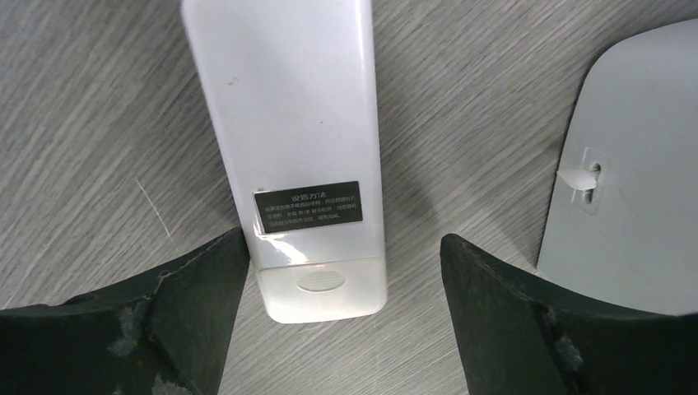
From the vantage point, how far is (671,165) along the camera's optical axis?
0.103 m

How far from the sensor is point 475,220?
0.525ft

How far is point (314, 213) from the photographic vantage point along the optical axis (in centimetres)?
12.8

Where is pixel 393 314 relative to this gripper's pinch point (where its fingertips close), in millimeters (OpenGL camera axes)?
(25, -43, -35)

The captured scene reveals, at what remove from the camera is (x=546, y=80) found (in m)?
0.132

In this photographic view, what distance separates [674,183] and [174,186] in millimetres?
170

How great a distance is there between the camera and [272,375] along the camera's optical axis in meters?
0.202

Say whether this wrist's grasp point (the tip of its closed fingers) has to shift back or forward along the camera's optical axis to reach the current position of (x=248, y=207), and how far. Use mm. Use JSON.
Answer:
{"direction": "back", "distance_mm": 23}

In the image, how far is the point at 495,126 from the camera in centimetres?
13.9

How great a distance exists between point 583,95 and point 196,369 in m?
0.158

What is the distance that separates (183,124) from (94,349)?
3.60 inches

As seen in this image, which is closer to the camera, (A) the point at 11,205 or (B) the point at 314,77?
(B) the point at 314,77

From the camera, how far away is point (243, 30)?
0.324 ft

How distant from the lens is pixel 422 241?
163 millimetres

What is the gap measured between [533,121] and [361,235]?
3.20 inches

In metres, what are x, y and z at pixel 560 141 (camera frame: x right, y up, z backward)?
(0.085, 0.023, -0.143)

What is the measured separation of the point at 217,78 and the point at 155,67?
0.110ft

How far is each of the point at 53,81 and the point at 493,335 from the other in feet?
0.530

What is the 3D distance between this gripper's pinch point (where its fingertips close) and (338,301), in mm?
26

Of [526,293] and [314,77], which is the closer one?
[526,293]

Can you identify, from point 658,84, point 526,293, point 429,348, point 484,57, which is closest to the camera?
point 526,293

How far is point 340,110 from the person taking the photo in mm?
111

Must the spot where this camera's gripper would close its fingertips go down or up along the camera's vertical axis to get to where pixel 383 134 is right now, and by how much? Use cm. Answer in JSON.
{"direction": "up", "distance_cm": 4.2}

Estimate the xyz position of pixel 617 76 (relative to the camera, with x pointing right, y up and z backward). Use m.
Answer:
(0.089, 0.041, -0.117)

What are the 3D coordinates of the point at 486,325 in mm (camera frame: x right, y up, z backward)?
(37, -35, -98)

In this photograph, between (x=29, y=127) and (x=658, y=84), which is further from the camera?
(x=29, y=127)

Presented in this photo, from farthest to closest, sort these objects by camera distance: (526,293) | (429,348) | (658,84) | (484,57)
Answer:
(429,348) > (484,57) > (658,84) > (526,293)
